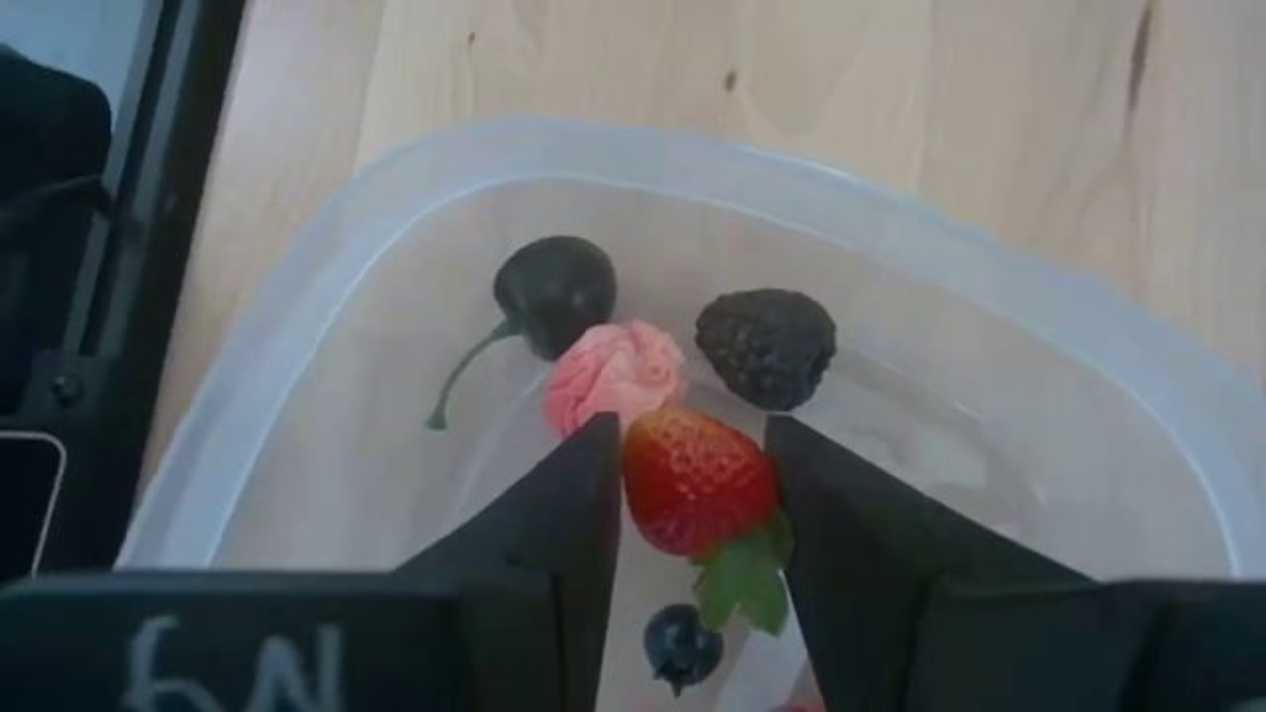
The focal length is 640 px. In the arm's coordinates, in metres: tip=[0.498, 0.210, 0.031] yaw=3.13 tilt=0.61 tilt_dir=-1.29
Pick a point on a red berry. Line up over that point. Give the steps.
Red berry: pixel (701, 487)
Going straight down, the gripper lands at: (692, 464)
Gap right in the picture: about 0.002 m
Gap up in the picture: about -0.004 m
Picture right, in the arm's axes = (cos(yaw), sin(yaw)) = (cos(3.13), sin(3.13)) = (-1.000, 0.012)
Picture up, in the arm's axes = (-sin(yaw), cos(yaw)) = (-0.012, -1.000)
Move = gap right * picture right + gap up * picture up = 0.002 * (-1.000, 0.012) + (-0.004) * (-0.012, -1.000) = (-0.002, 0.004) m
Goal = tip + move = (0.498, 0.210) + (-0.002, 0.004) = (0.496, 0.214) m
Length of the move = sqrt((-0.002)^2 + 0.004^2) = 0.004 m
Lined up before moving (within 0.02 m)? 0.004 < 0.02, so yes
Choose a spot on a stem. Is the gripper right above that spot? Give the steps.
Stem: pixel (438, 416)
Going straight down, the gripper lands at: (692, 464)
Gap right in the picture: about -0.063 m
Gap up in the picture: about 0.013 m
Picture right, in the arm's axes = (cos(yaw), sin(yaw)) = (cos(3.13), sin(3.13)) = (-1.000, 0.012)
Picture up, in the arm's axes = (-sin(yaw), cos(yaw)) = (-0.012, -1.000)
Move = gap right * picture right + gap up * picture up = -0.063 * (-1.000, 0.012) + 0.013 * (-0.012, -1.000) = (0.063, -0.014) m
Goal = tip + move = (0.498, 0.210) + (0.063, -0.014) = (0.561, 0.196) m
Length of the move = sqrt(0.063^2 + (-0.014)^2) = 0.065 m
Lined up (within 0.02 m)? 0.065 >= 0.02, so no
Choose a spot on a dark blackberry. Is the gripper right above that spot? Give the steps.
Dark blackberry: pixel (762, 329)
Going straight down, the gripper lands at: (692, 464)
Gap right in the picture: about 0.013 m
Gap up in the picture: about 0.025 m
Picture right, in the arm's axes = (cos(yaw), sin(yaw)) = (cos(3.13), sin(3.13)) = (-1.000, 0.012)
Picture up, in the arm's axes = (-sin(yaw), cos(yaw)) = (-0.012, -1.000)
Move = gap right * picture right + gap up * picture up = 0.013 * (-1.000, 0.012) + 0.025 * (-0.012, -1.000) = (-0.013, -0.025) m
Goal = tip + move = (0.498, 0.210) + (-0.013, -0.025) = (0.485, 0.185) m
Length of the move = sqrt((-0.013)^2 + (-0.025)^2) = 0.028 m
Lined up (within 0.02 m)? 0.028 >= 0.02, so no
